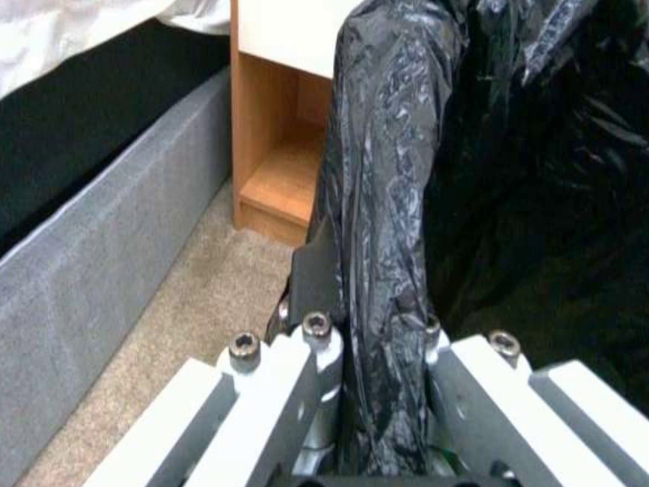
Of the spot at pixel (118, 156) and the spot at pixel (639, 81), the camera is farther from the spot at pixel (118, 156).
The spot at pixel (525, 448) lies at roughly six centimetres from the camera.
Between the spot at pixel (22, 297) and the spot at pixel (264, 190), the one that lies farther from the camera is the spot at pixel (264, 190).
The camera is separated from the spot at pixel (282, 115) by eighty-one centimetres.
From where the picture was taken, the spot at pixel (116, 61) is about forty-six centimetres away.
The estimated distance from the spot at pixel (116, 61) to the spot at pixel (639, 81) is fifty-two centimetres.
